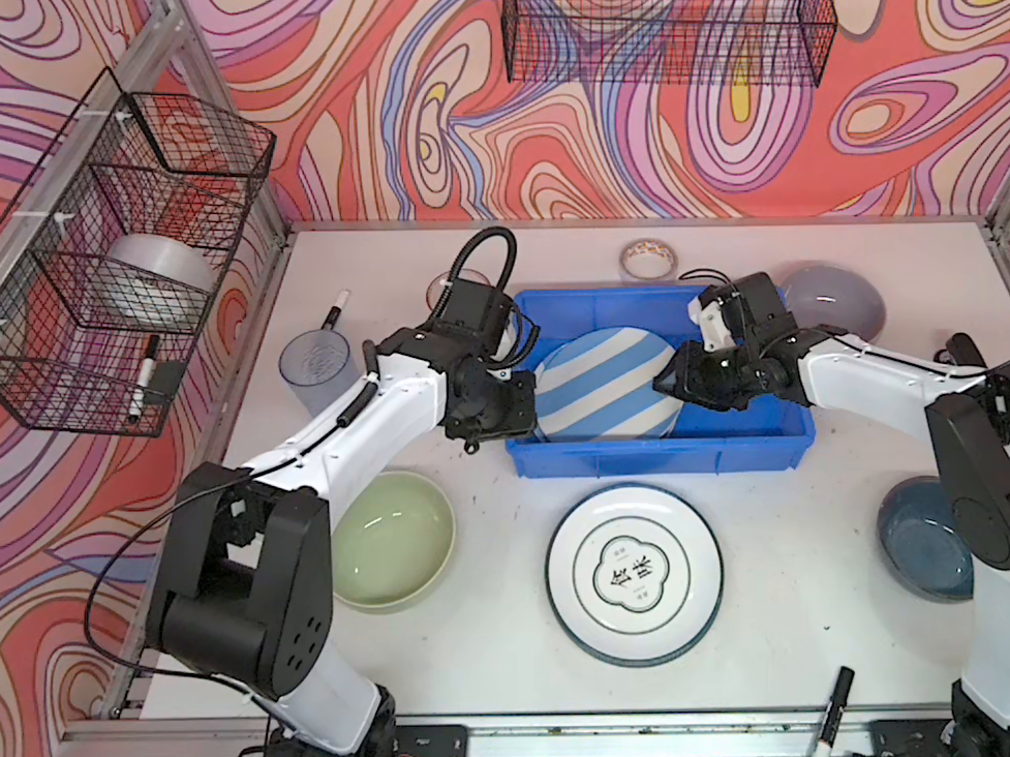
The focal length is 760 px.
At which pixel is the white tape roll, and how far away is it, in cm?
(142, 277), 70.6 cm
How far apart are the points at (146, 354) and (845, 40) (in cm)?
93.6
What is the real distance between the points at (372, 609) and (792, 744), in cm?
45.7
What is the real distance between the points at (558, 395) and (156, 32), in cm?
67.5
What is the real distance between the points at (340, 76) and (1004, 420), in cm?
93.2
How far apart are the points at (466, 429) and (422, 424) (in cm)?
20.1
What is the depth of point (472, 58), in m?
1.060
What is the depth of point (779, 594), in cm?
86.2
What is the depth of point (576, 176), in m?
1.220
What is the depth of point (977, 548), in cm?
56.1
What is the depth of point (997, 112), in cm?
114.6
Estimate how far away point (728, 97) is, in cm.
112.1
